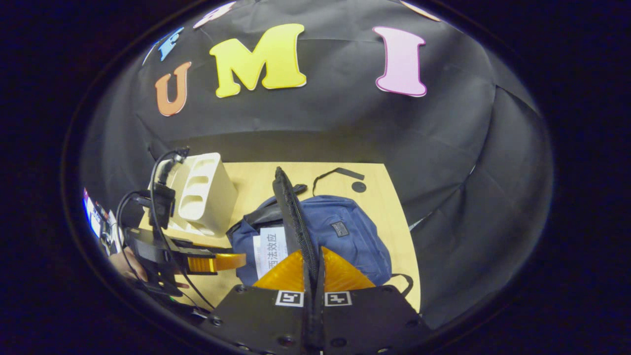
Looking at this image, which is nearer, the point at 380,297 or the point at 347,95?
the point at 380,297

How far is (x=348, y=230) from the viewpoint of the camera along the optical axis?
0.408 metres

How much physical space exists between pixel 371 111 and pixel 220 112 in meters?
0.577

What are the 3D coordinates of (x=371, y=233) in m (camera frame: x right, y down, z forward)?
(0.153, 0.120, 0.391)

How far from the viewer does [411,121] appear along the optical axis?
45.0 centimetres

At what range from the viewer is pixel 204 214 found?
1.187 feet

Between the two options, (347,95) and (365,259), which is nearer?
(365,259)

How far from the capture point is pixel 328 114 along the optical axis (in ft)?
1.628

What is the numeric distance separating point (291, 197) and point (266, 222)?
0.319 metres

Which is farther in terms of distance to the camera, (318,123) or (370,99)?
(318,123)

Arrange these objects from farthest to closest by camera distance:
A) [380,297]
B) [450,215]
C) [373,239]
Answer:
[450,215]
[373,239]
[380,297]

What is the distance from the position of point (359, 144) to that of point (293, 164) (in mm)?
301

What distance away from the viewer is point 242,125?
0.558 m

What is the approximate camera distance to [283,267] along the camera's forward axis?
0.104 metres

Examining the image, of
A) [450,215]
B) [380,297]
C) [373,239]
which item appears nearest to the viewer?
[380,297]

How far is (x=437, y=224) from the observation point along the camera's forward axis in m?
0.750

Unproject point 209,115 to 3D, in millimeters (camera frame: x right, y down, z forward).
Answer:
(-435, -374, 510)

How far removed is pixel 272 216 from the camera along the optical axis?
1.453ft

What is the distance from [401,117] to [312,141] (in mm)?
355

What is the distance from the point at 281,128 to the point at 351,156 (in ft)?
1.028

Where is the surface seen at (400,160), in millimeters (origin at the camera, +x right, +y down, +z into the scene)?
(374, -156, 613)

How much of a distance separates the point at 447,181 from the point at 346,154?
545 mm

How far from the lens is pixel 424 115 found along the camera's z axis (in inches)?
16.19
